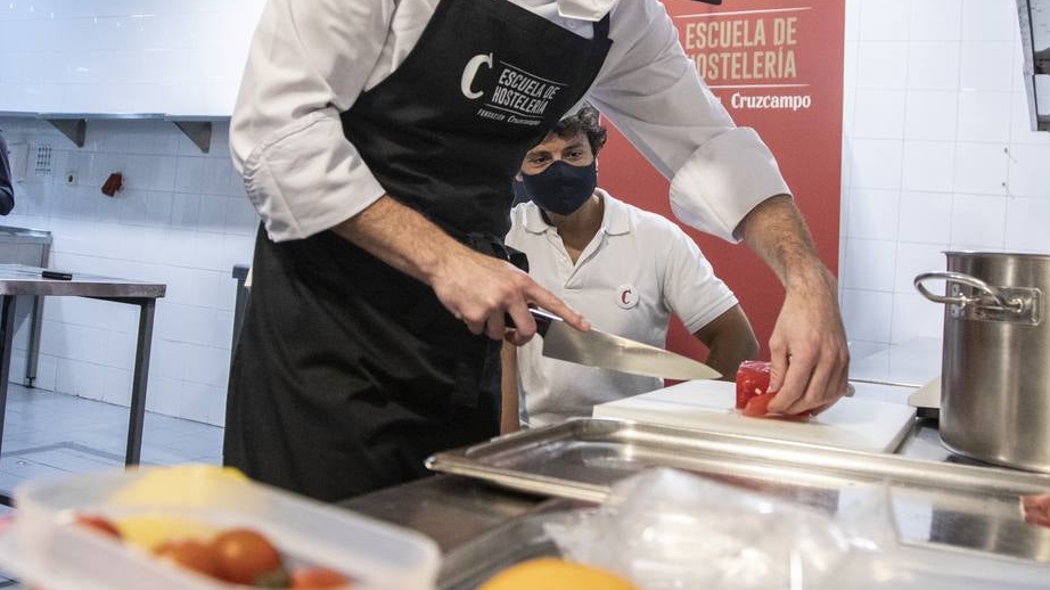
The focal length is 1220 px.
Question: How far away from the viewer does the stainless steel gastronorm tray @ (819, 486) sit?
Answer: Around 87.8 cm

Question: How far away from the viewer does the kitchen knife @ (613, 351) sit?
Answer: Around 118.6 cm

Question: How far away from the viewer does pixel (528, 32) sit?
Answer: Around 124.9 cm

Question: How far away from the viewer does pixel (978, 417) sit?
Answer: Around 94.3 cm

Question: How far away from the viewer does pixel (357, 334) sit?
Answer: Around 118.6 cm

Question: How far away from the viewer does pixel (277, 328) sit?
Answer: Around 119.9 cm

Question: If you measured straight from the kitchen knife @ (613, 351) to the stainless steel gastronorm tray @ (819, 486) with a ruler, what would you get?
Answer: Around 34.2 cm

